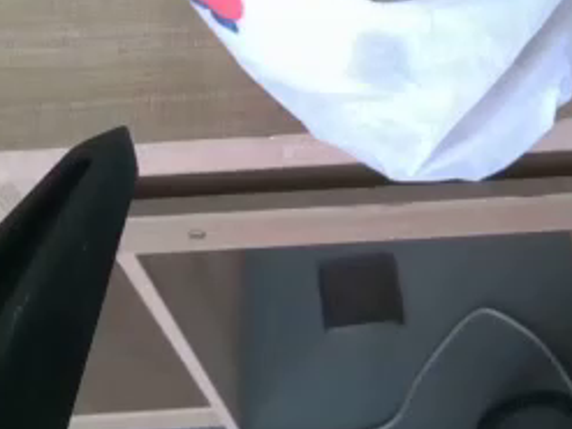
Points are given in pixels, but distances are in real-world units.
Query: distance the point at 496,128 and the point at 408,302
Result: 76.2 cm
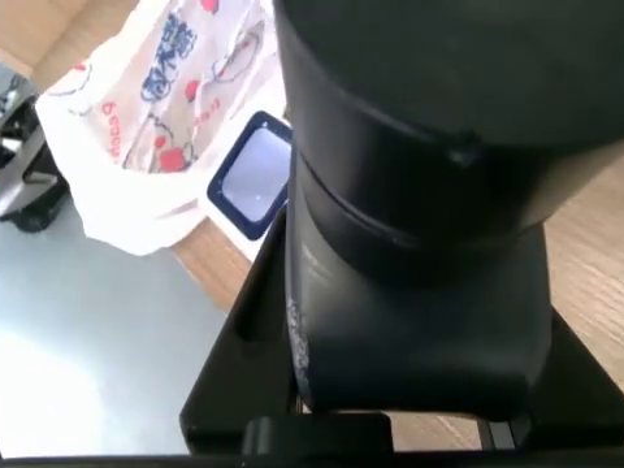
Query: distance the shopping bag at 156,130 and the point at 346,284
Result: 50.6 cm
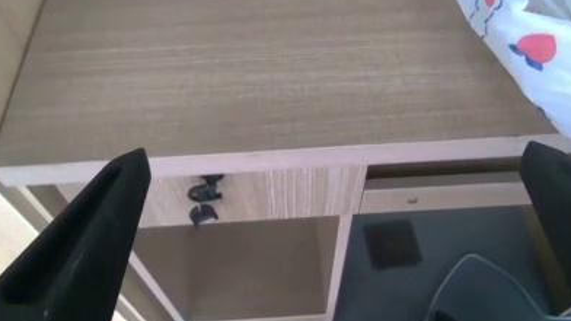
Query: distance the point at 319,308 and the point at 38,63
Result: 67.4 cm
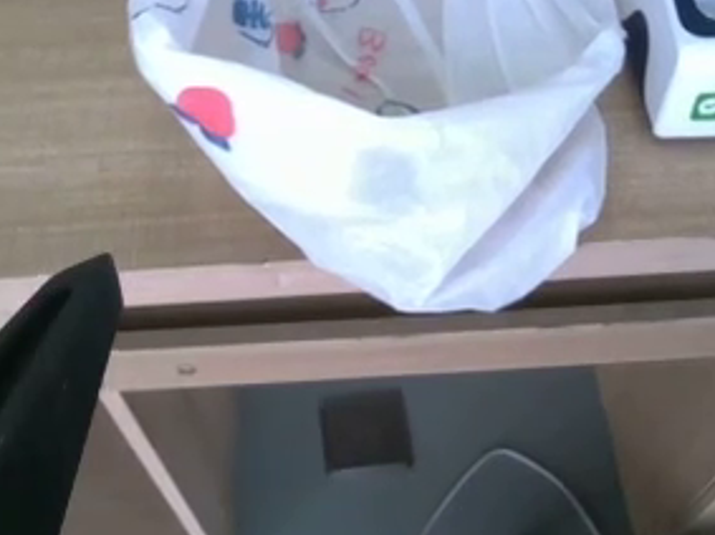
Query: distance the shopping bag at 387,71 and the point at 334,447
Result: 70.8 cm
